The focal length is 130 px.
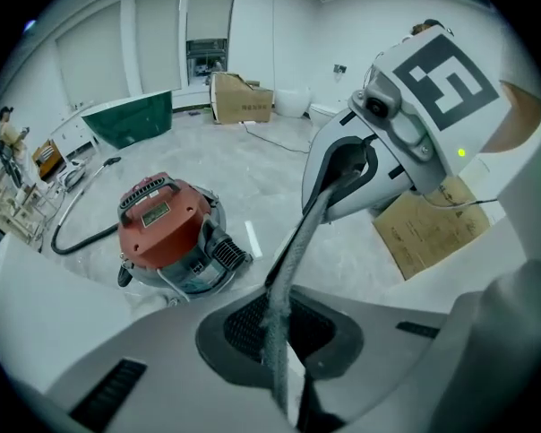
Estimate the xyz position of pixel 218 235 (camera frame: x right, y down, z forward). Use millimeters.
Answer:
(-107, 38, 264)

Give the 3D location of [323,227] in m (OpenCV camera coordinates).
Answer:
(0.332, 0.067, 0.808)

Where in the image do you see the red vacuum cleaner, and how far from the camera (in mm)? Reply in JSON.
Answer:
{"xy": [163, 229], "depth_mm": 204}

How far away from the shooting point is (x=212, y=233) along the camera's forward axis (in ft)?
0.855

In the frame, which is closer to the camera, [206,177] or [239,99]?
[206,177]

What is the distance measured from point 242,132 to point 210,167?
79.4 centimetres

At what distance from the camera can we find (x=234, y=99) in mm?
1376

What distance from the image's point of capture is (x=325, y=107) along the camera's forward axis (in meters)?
1.244

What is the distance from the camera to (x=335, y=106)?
148.5 cm

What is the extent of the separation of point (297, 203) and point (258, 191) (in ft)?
0.912

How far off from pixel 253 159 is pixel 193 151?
60.4 centimetres

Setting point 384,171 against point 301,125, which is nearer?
point 384,171

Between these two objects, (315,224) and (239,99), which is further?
(239,99)

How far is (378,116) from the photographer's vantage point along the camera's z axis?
77 mm

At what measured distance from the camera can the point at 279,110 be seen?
84.86 inches

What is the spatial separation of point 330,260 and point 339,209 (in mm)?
665

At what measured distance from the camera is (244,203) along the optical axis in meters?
0.828

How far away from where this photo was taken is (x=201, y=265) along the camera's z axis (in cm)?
27.2
